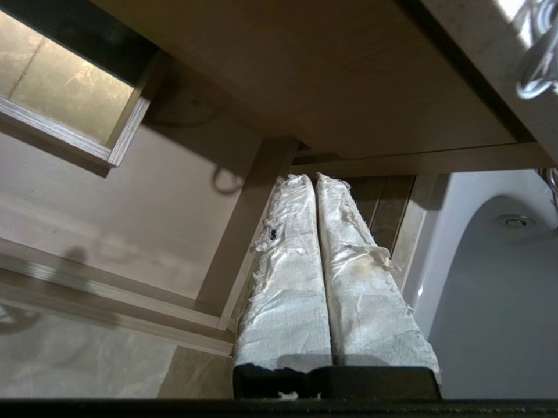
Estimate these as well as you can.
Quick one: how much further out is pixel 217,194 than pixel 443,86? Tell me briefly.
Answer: Approximately 395 millimetres.
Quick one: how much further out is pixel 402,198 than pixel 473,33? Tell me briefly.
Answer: Approximately 359 millimetres.
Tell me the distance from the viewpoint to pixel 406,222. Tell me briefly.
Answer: Depth: 609 millimetres.
